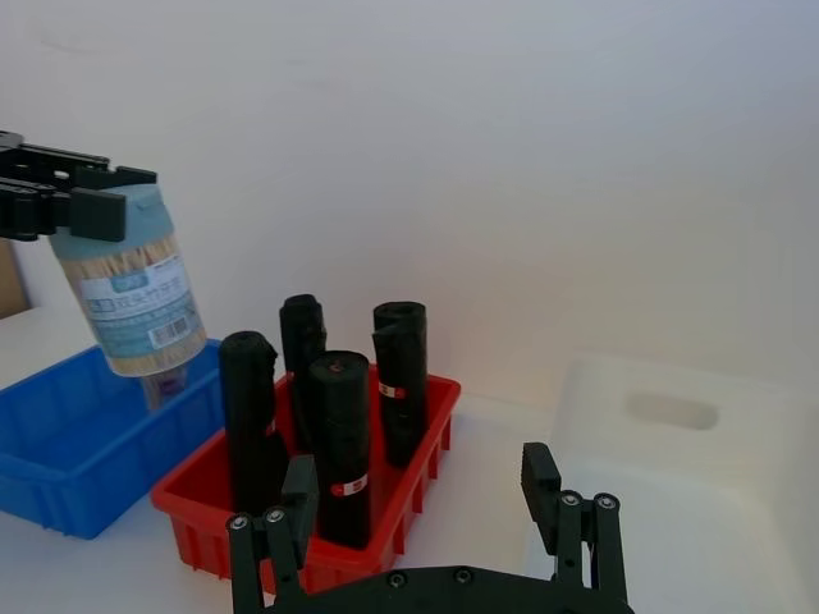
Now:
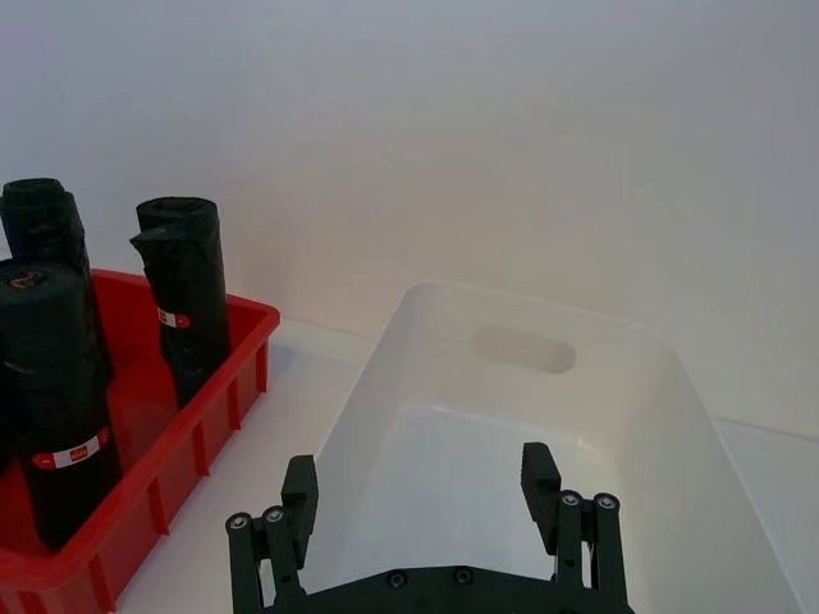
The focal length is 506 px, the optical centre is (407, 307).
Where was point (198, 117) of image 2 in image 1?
[387, 237]
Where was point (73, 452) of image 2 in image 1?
[354, 484]
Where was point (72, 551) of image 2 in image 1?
[372, 549]
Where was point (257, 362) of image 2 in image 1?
[444, 425]
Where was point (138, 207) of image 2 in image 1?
[374, 311]
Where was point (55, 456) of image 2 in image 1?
[345, 486]
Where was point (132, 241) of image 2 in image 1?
[373, 336]
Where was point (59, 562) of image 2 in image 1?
[367, 554]
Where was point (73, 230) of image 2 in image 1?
[322, 330]
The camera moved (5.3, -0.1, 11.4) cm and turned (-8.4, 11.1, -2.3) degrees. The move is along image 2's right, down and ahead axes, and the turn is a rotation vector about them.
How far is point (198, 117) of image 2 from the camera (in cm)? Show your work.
Same point in image 1: (387, 237)
Lens distortion: small
Without the rotation = (387, 237) rotated by (8.4, -11.1, 2.3) degrees = (289, 153)
Shift in x = 289 - 198 = 91 px
Pixels from centre = 289 - 407 = -118 px
Depth = (focal length × move right - pixels from centre × move ahead) / shift = (506 × 5.3 - (-118) × 11.4) / 91 = (2681.8 - (-1345.2)) / 91 = 4027 / 91 = 44.3 cm
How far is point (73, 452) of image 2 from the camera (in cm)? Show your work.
Same point in image 1: (354, 484)
Lens distortion: small
Without the rotation = (354, 484) rotated by (8.4, -11.1, 2.3) degrees = (250, 405)
Shift in x = 250 - 73 = 177 px
Pixels from centre = 250 - 407 = -157 px
Depth = (focal length × move right - pixels from centre × move ahead) / shift = (506 × 5.3 - (-157) × 11.4) / 177 = (2681.8 - (-1789.8)) / 177 = 4471.6 / 177 = 25.3 cm
